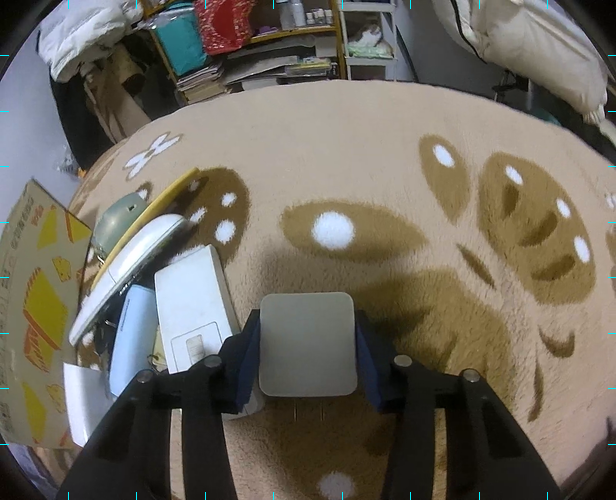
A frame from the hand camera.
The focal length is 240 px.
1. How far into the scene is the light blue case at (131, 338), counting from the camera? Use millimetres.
roughly 118 mm
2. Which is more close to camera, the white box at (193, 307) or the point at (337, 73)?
the white box at (193, 307)
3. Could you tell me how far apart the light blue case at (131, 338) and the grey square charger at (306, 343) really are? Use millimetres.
roughly 119 mm
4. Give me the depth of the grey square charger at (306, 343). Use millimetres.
roughly 102 mm
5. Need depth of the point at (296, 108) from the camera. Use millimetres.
roughly 234 mm
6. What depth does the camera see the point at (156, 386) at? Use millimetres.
roughly 61 mm
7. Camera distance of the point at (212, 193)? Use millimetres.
roughly 183 mm
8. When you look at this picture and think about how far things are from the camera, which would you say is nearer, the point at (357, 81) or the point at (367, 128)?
the point at (367, 128)
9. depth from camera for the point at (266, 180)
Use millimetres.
roughly 179 mm
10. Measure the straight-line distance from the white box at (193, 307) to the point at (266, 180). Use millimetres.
roughly 110 mm
